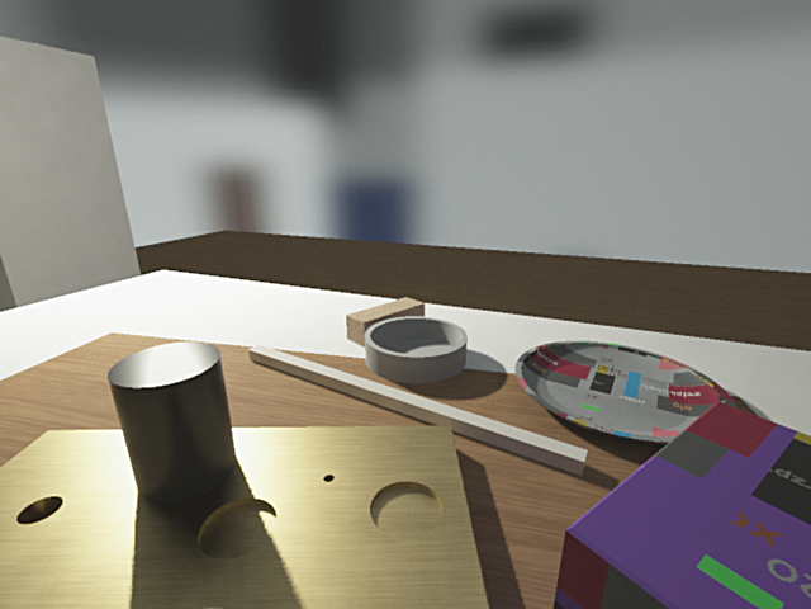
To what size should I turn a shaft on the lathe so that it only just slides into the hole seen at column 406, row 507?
3 centimetres
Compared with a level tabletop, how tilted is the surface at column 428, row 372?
89 degrees
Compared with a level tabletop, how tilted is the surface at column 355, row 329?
90 degrees
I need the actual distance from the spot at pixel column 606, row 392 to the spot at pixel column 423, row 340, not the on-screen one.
15 centimetres
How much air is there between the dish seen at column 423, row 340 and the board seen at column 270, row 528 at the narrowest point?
7 centimetres
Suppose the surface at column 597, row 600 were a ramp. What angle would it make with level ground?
90 degrees
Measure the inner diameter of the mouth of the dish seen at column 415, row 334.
7 centimetres
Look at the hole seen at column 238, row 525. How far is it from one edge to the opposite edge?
3 centimetres
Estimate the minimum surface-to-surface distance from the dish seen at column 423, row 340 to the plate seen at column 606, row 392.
4 centimetres
